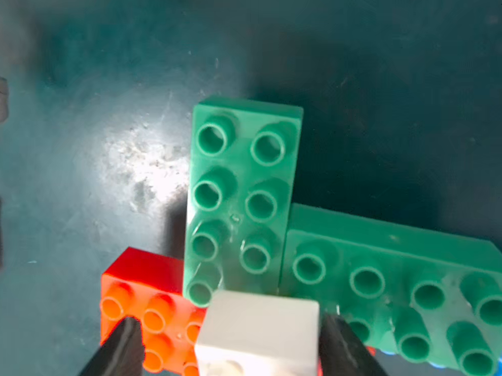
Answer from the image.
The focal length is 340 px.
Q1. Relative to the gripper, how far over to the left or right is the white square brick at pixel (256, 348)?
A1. Right by 1.0 cm.

